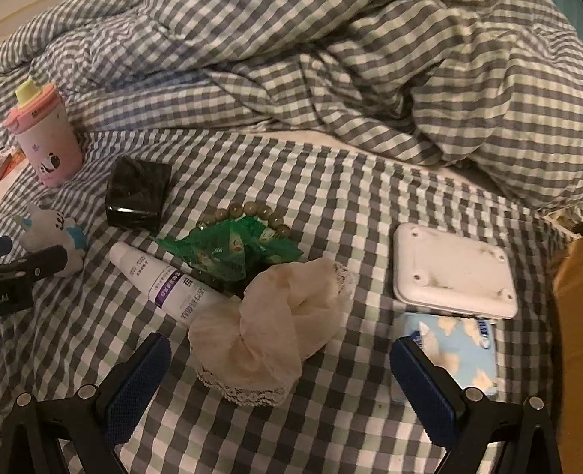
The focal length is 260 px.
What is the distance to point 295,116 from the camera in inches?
11.02

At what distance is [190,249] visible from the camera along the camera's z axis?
14.2 cm

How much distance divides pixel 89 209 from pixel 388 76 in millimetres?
320

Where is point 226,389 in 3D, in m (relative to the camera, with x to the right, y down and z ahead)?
(-0.030, 0.071, 0.107)

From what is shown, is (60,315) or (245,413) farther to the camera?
(60,315)

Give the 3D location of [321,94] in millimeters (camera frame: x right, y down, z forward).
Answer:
(33, -155, 257)

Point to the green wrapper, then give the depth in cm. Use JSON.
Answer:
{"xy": [234, 247], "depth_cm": 14.2}

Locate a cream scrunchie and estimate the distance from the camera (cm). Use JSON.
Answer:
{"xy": [269, 323], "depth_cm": 12.1}

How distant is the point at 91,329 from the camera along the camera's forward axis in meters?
0.139

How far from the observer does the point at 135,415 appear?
0.064 metres

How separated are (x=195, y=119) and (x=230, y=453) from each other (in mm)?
323

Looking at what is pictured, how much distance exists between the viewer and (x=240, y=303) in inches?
5.51

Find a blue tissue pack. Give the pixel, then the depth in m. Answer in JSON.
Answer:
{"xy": [457, 348], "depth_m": 0.122}

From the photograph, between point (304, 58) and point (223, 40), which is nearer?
point (223, 40)

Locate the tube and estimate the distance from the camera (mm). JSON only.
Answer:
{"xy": [166, 283], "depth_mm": 159}

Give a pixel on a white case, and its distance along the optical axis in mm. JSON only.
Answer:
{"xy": [453, 270], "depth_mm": 156}

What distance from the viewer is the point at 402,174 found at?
0.778ft

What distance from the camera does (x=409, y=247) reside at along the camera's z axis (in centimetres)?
16.8

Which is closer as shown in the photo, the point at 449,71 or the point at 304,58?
the point at 449,71

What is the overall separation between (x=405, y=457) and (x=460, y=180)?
0.261 metres

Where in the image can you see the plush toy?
(53,238)

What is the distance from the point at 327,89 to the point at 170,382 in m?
0.297

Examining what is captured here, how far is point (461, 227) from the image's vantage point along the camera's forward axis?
20.8cm
